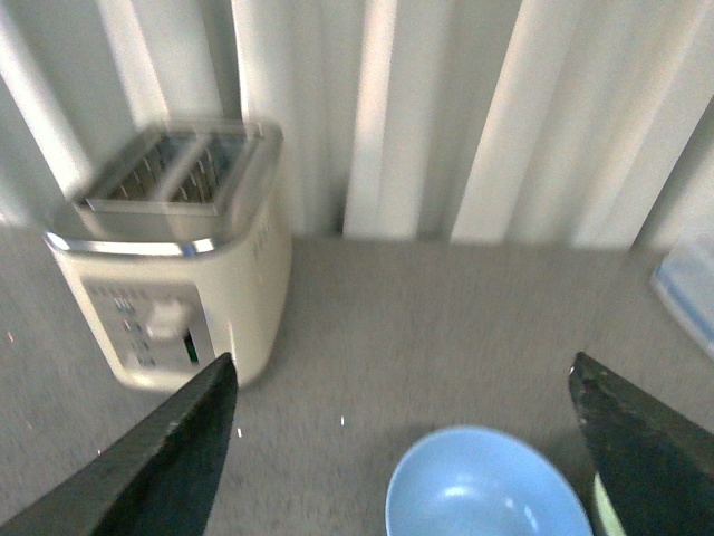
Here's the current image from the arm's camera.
Operator: Estimate the real-world distance between the surface at [460, 421] and the surface at [175, 250]. [centimetres] Digits only.
Robot: 29.2
Operator: From the camera, how far is the surface at [623, 230]? [centimetres] Digits only.
Robot: 59.9
Operator: Tell me the distance between the camera and the surface at [633, 293]. [centimetres] Digits only.
Robot: 59.4
Operator: Okay, the surface at [379, 254] versus the surface at [175, 250]: which one's closer to the camera?
Robot: surface at [175, 250]
